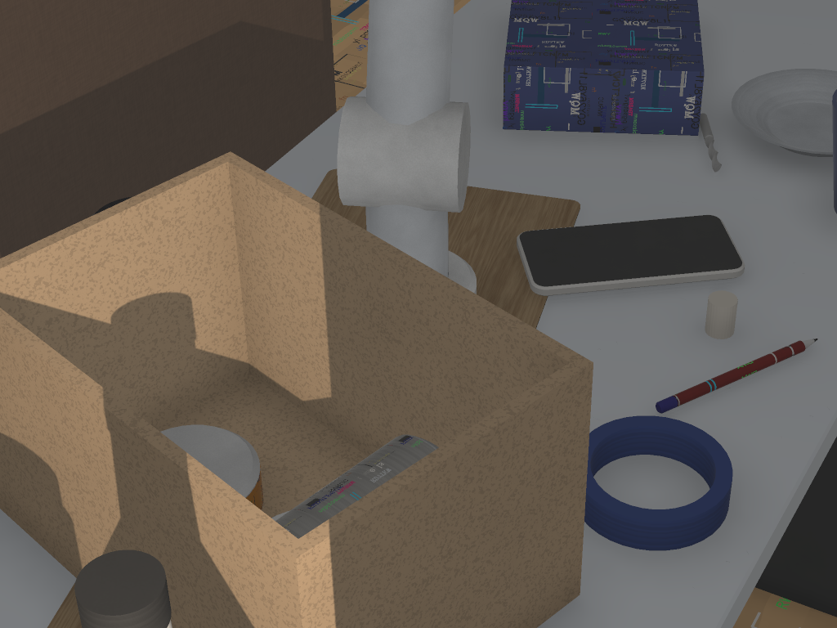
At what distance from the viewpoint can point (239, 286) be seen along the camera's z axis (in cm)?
105.9

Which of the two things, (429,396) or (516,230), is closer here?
(429,396)

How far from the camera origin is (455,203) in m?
1.053

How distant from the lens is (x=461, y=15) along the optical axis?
1.544 m

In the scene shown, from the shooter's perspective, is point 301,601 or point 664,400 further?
point 664,400

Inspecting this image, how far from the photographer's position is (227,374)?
42.82 inches

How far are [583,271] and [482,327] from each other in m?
0.317

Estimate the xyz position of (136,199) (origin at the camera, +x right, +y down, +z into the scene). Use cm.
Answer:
(-16.8, -6.8, 97.0)

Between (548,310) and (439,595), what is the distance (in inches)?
14.74

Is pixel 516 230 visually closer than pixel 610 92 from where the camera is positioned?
Yes

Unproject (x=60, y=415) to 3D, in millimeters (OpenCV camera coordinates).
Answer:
(-190, 54, 864)

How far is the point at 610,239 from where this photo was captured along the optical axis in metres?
1.217

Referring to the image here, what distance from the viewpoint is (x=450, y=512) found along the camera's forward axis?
2.630 ft

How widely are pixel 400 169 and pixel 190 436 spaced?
216mm

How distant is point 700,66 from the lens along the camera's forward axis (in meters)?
1.328

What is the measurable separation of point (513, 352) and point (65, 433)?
24.3cm

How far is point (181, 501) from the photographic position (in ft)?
2.607
